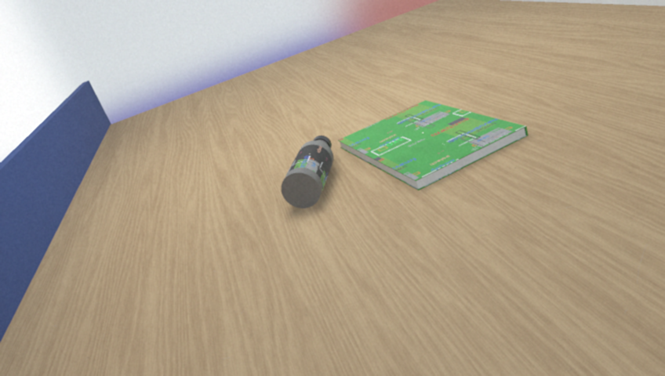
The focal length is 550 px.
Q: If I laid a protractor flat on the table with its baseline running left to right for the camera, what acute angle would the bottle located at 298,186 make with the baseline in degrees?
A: approx. 80°
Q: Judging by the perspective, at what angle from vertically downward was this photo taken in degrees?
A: approx. 67°
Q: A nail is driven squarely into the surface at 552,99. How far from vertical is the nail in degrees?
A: approx. 0°
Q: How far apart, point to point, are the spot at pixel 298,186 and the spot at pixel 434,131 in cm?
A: approx. 21.2 centimeters
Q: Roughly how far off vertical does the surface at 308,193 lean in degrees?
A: approx. 0°
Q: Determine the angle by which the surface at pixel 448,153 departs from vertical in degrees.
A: approx. 90°
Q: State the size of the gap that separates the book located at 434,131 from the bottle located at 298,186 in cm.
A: approx. 2.2 centimeters
